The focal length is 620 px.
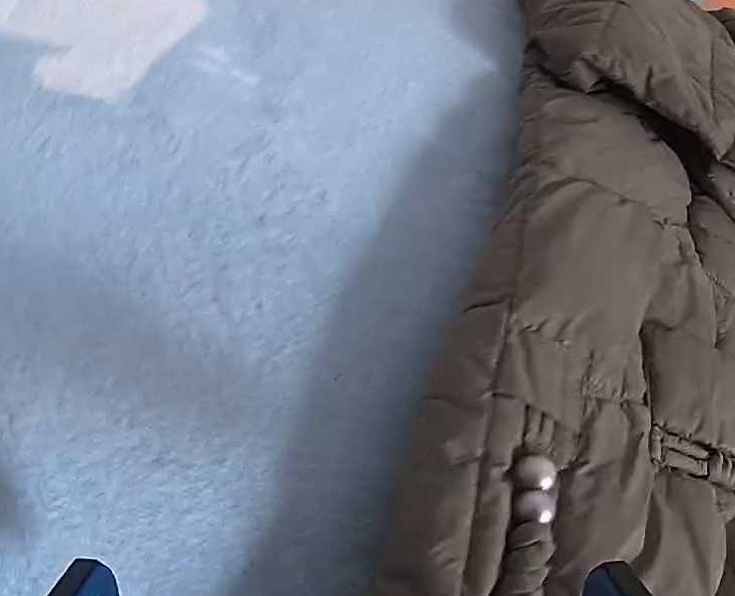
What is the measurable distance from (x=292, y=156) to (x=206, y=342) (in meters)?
0.087

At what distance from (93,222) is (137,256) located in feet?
0.063

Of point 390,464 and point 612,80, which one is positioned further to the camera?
point 612,80

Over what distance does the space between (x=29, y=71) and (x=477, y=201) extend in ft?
0.622

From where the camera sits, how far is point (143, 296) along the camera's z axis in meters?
0.175

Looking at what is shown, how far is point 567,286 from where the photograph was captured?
205 millimetres

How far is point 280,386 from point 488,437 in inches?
2.42

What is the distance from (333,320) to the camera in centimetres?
19.9

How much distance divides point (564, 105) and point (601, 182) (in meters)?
0.056

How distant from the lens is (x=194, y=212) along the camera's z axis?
0.198 m

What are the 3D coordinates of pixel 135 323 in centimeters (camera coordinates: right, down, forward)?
(-6.6, 0.6, 17.0)

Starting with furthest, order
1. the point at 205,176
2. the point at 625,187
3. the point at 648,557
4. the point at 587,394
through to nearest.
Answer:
the point at 625,187, the point at 205,176, the point at 587,394, the point at 648,557

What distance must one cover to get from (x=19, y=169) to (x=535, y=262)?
17.4cm

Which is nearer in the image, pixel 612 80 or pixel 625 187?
pixel 625 187

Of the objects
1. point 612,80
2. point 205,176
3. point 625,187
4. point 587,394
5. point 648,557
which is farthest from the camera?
point 612,80

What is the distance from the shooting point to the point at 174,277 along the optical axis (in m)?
0.183

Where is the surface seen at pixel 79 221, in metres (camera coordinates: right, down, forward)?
(-0.089, -0.026, 0.178)

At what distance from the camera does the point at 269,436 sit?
0.169 metres

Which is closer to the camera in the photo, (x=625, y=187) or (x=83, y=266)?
(x=83, y=266)

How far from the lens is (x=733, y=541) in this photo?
0.598 feet

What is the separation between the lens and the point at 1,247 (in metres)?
0.163

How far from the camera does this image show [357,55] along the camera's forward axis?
0.932ft

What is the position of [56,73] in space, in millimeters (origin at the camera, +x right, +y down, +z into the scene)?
(-116, -90, 205)
